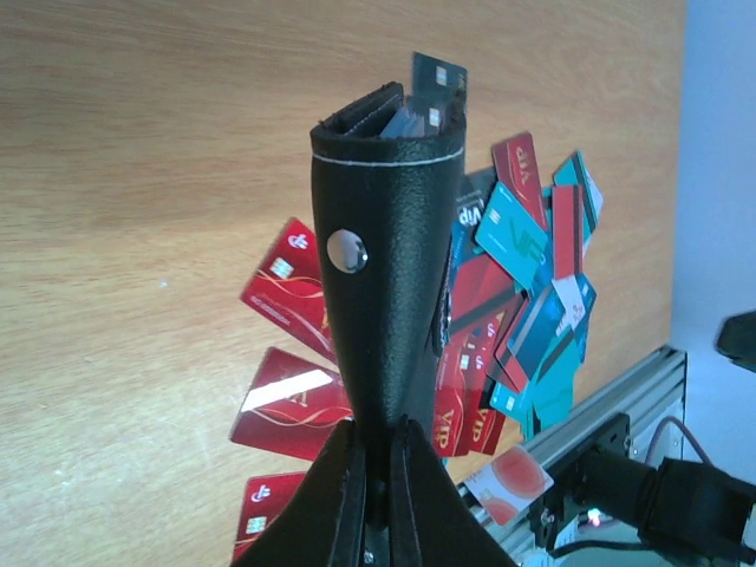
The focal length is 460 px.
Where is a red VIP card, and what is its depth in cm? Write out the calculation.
Location: (295, 404)
Edges: (278, 453), (316, 365)
Span in pixels = sqrt((316 - 278)^2 + (453 - 365)^2) = 96 px
Actual span: about 5.3 cm
Distance = focal length * actual span / span in pixels = 460 * 5.3 / 96 = 25.4 cm
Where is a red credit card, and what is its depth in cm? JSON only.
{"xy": [268, 495], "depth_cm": 26.1}
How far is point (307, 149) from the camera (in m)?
0.254
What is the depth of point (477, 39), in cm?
33.2
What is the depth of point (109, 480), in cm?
20.8
